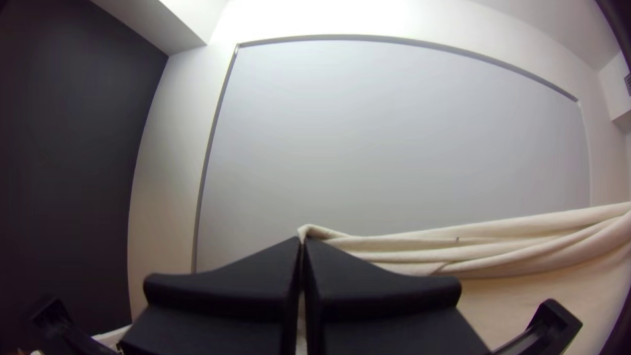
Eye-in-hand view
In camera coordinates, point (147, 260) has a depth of 37.7 in.
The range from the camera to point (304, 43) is 36.4 in.
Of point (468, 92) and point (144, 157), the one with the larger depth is point (144, 157).
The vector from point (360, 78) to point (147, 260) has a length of 54.6 in.
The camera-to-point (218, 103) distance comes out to 38.7 in.
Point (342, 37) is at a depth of 35.4 in.
